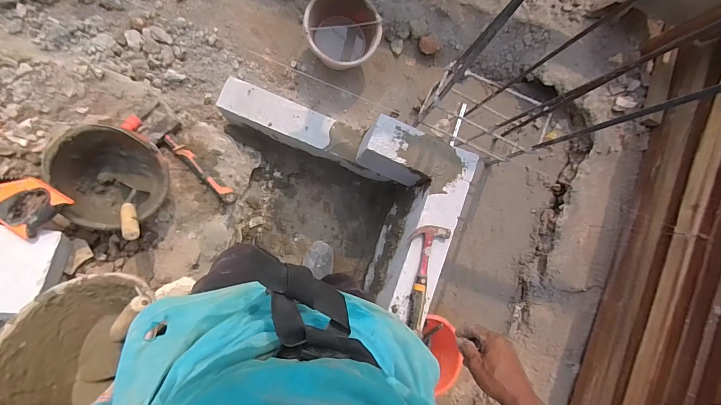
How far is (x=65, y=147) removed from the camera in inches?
32.15

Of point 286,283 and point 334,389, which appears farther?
point 286,283

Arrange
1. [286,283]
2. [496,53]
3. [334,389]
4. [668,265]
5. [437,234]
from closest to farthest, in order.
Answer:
[334,389]
[286,283]
[437,234]
[668,265]
[496,53]

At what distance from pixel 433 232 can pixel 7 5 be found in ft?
4.489

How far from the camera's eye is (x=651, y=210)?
1133mm

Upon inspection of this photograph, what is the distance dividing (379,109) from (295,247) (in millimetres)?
544

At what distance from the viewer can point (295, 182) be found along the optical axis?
1.196 meters

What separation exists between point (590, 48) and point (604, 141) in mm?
349

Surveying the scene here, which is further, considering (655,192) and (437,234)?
(655,192)

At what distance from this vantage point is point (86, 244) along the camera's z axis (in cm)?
87.7

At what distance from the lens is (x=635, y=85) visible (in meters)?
1.193

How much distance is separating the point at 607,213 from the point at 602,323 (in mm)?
357

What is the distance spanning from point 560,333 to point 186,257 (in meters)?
1.189

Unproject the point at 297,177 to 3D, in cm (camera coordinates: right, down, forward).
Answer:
(-20.9, -8.2, 119.6)

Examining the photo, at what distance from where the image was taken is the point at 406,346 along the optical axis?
44.6 cm

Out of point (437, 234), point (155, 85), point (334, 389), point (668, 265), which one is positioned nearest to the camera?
point (334, 389)

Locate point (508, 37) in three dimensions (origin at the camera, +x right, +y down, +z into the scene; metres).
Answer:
(0.488, -0.542, 1.182)

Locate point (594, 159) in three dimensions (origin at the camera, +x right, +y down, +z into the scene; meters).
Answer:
(0.772, -0.142, 1.184)

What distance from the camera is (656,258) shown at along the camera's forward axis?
1024 millimetres

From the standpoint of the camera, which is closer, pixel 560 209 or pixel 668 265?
pixel 668 265

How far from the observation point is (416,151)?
86.6 cm

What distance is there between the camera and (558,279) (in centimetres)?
119.0

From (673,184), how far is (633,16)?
1.836 ft
